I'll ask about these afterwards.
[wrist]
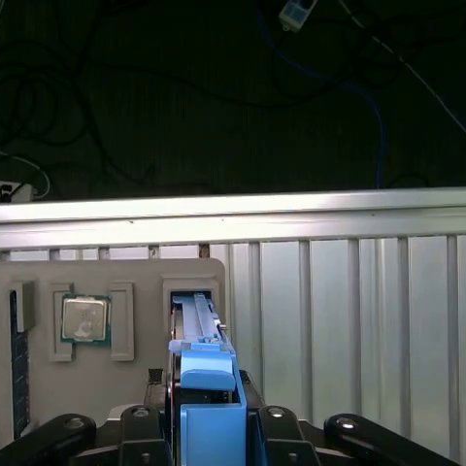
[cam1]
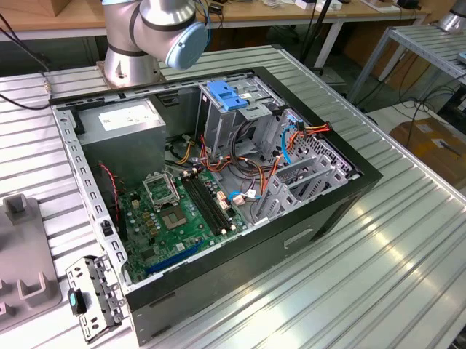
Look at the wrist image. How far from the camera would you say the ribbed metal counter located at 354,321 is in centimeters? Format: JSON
{"result_cm": 30.8}
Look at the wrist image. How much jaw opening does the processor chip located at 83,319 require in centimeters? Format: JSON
{"result_cm": 3.5}
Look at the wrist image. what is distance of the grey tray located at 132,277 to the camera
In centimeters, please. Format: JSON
{"result_cm": 29.9}
